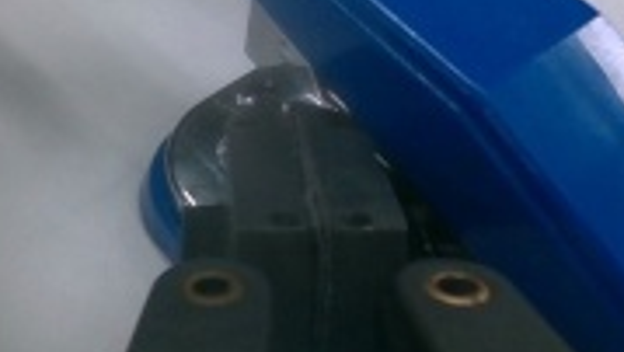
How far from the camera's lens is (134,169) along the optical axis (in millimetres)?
138

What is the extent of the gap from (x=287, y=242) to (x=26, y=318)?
71mm

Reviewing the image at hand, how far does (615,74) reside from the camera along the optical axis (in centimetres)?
8.6

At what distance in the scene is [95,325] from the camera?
0.396 feet

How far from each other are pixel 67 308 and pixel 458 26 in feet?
0.25

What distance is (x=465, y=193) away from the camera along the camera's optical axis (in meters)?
0.08

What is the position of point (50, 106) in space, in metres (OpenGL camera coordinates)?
(-0.052, 0.014, -0.144)

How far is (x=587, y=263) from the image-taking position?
81 millimetres

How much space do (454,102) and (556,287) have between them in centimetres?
2.1

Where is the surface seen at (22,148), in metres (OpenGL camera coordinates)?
(-0.055, 0.005, -0.138)

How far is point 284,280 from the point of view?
2.67 inches

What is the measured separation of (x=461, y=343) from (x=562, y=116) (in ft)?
0.12

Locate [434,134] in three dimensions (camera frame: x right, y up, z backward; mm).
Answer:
(13, 5, -85)

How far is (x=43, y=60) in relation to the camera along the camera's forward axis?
151 mm

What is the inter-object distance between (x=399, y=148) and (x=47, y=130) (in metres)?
0.08

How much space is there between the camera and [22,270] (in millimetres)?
125

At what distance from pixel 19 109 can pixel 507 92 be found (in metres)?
0.10

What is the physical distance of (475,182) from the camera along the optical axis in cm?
8.5
